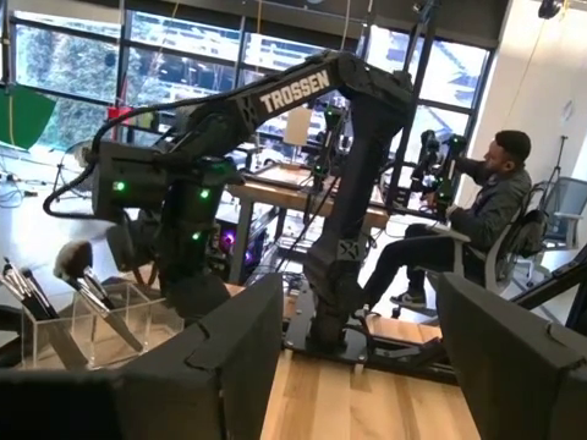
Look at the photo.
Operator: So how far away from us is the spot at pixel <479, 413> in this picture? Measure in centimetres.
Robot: About 8.0 centimetres from the camera.
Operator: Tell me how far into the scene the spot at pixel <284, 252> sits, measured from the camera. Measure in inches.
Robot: 112.4 inches from the camera.
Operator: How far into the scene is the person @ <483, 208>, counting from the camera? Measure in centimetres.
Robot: Depth: 203.3 centimetres.
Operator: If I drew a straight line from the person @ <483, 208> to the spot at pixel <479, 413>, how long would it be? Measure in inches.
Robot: That's roughly 86.0 inches.
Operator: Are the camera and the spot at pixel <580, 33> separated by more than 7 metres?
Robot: No.
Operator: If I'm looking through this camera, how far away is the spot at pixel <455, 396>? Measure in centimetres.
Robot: Its depth is about 54.9 centimetres.
